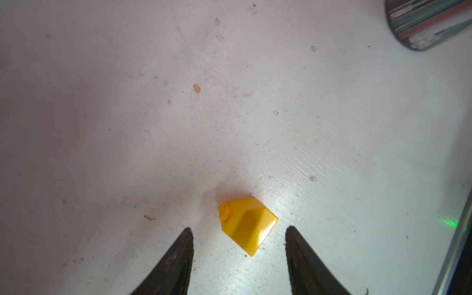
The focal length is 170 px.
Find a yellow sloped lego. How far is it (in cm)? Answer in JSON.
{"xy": [248, 224], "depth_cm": 11.5}
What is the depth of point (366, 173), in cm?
17.0
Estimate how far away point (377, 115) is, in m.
0.18
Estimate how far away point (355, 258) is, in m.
0.16
